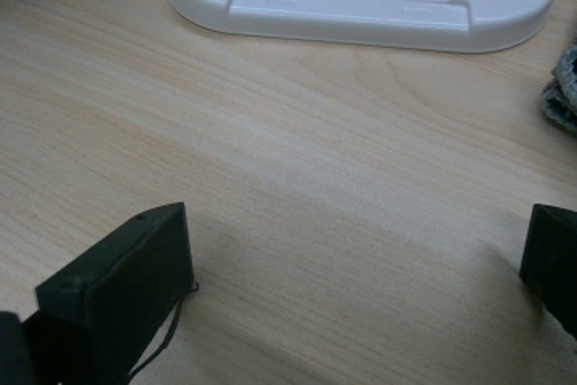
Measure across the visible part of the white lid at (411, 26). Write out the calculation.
True size ≈ 13.6 cm
Edges: (202, 26), (540, 26)
Apparent size = 540 − 202 = 338 px
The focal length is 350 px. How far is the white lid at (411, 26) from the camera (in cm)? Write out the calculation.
Distance = focal length × true size / apparent size = 350 × 13.6 / 338 = 14.1 cm
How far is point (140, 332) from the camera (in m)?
0.064
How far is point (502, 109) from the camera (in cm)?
12.4
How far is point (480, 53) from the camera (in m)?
0.137
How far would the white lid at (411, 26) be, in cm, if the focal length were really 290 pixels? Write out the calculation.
Distance = focal length × true size / apparent size = 290 × 13.6 / 338 = 11.7 cm
